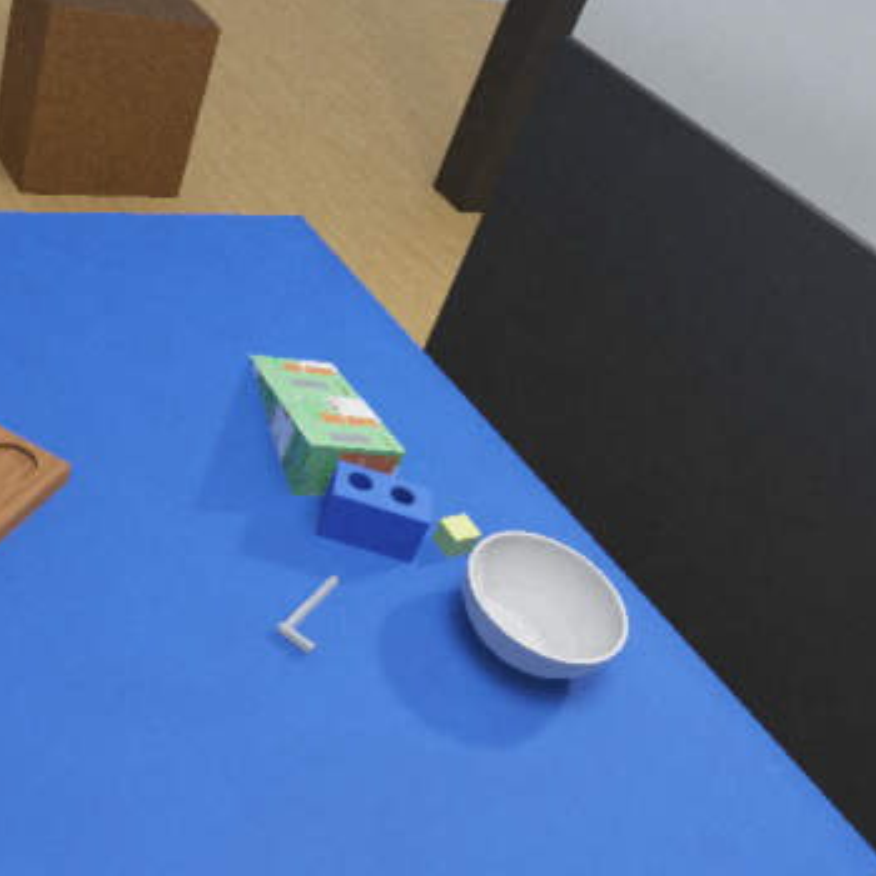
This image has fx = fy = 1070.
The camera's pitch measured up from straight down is 56°.
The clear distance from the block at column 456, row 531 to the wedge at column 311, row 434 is 5.0 cm.
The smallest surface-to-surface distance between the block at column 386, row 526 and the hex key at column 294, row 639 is 4.3 cm.
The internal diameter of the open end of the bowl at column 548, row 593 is 12.0 cm.
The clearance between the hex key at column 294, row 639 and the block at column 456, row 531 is 10.7 cm.
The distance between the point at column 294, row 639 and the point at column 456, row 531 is 18.0 cm.
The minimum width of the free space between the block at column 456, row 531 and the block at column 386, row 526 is 1.6 cm.
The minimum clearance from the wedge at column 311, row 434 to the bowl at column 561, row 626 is 9.5 cm.
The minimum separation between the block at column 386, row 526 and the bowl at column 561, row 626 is 3.8 cm.
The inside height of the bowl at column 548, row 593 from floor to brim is 4.0 cm.
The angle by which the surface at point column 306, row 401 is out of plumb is 74°.
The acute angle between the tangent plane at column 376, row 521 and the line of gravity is 1°.
